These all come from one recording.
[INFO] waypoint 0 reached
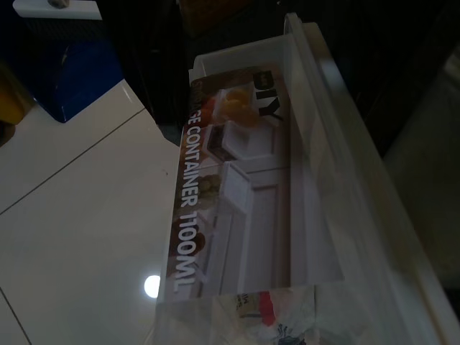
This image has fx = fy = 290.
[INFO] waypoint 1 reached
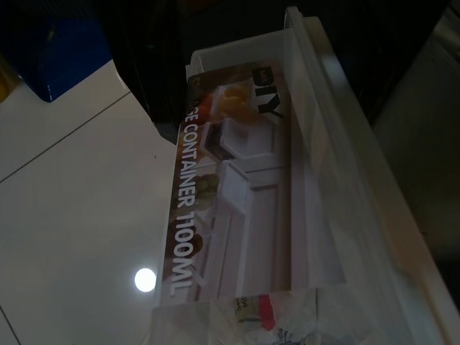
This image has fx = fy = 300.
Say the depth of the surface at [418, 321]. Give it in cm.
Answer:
approx. 7.1 cm
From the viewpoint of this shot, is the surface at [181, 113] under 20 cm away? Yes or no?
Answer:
yes
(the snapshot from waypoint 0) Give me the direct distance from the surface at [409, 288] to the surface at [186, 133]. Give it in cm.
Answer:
approx. 7.3 cm
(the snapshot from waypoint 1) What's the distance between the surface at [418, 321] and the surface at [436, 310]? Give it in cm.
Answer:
approx. 0.5 cm
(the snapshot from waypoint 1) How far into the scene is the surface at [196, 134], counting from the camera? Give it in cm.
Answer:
approx. 9.0 cm
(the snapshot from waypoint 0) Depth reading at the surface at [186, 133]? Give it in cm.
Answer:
approx. 8.8 cm
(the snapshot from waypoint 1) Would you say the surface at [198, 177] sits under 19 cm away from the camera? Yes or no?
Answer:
yes
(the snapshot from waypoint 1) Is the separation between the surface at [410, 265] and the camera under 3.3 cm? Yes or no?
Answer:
no
